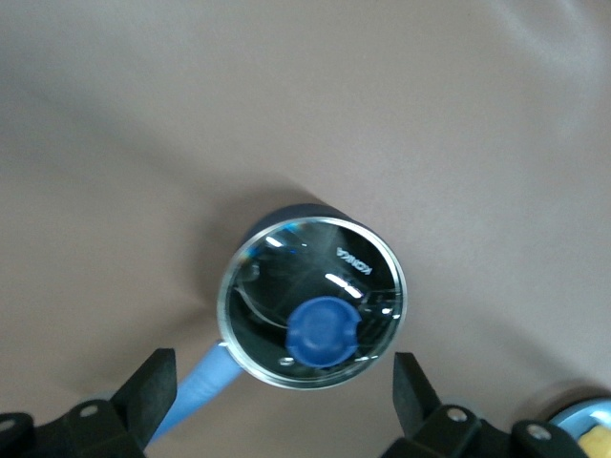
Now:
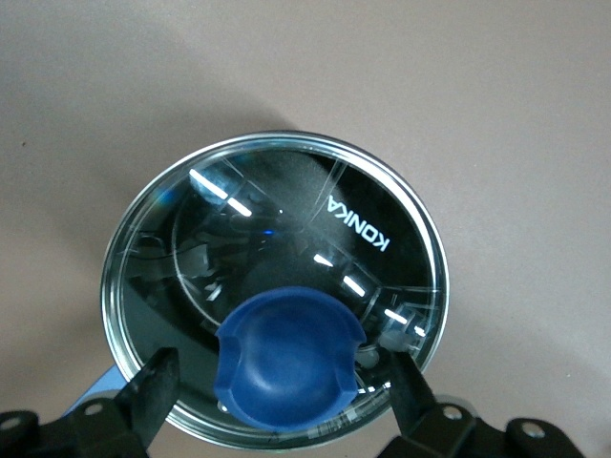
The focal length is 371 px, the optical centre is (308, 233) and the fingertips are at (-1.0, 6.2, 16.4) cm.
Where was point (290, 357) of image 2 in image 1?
[323, 330]
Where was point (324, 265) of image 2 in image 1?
[334, 282]
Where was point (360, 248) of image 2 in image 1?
[356, 273]
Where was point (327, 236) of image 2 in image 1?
[338, 268]
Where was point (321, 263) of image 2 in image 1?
[332, 281]
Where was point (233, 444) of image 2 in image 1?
[290, 385]
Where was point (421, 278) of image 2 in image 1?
[392, 285]
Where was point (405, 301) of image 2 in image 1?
[382, 298]
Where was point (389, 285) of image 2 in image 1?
[374, 290]
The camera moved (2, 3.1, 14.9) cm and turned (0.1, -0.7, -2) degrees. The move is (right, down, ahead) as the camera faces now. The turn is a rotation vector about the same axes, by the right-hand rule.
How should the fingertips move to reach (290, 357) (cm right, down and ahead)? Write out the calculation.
Match in image 1: (323, 330)
Lens distortion: small
With the camera's turn undone = (323, 330) rotated by (-0.1, 0.7, 2) degrees = (324, 331)
Shift in x = 324 - 290 = 34 px
Pixels from centre = 324 - 308 = 16 px
Depth = (focal length * move right - pixels from centre * move ahead) / shift = (371 * 2 - 16 * 14.9) / 34 = (742 - 238.4) / 34 = 503.6 / 34 = 14.8 cm
Right of the camera = (x - centre x) * depth / focal length = (290 - 308) * 14.8 / 371 = -0.7 cm
Down from the camera = (y - centre y) * depth / focal length = (357 - 233) * 14.8 / 371 = 4.9 cm
From the fingertips = (right, down, depth) - fingertips = (-0.7, 4.9, 14.8) - (-1.0, 6.2, 16.4) = (0.3, -1.3, -1.6) cm
If I closed now, would that point be between the fingertips? maybe
